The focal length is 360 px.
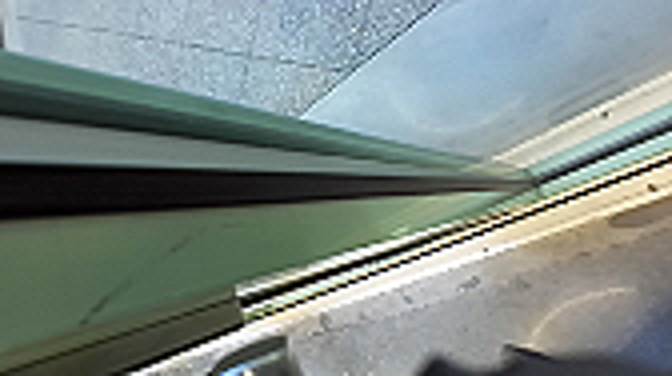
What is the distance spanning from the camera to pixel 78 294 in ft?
0.48

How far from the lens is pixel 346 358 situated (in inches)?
47.72

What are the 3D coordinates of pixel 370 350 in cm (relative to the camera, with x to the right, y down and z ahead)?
(11.5, 52.4, 115.8)

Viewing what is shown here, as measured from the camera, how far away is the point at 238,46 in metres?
1.22

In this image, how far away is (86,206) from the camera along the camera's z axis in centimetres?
12.5

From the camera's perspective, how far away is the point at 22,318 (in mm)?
135

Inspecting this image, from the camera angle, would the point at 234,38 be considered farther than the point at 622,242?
Yes

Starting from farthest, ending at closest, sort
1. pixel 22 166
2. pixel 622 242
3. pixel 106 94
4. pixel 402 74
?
1. pixel 402 74
2. pixel 622 242
3. pixel 106 94
4. pixel 22 166

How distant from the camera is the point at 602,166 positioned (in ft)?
2.13

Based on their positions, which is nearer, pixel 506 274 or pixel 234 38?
pixel 506 274

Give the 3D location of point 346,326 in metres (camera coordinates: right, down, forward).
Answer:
(0.040, 0.469, 1.218)

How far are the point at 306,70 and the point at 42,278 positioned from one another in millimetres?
1087

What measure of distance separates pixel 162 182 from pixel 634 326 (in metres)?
1.00

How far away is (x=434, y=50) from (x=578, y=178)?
481mm

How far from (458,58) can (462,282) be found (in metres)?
0.60

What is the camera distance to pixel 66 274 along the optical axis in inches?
5.33

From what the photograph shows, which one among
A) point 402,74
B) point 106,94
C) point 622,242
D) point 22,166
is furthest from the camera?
point 402,74

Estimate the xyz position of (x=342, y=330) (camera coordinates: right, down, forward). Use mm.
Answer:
(26, 486, 1226)

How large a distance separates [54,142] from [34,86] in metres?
0.02

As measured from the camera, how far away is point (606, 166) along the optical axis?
0.64 m

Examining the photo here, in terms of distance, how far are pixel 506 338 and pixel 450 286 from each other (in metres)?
0.18

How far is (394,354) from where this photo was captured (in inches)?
43.49

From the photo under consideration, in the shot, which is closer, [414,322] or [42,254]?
[42,254]
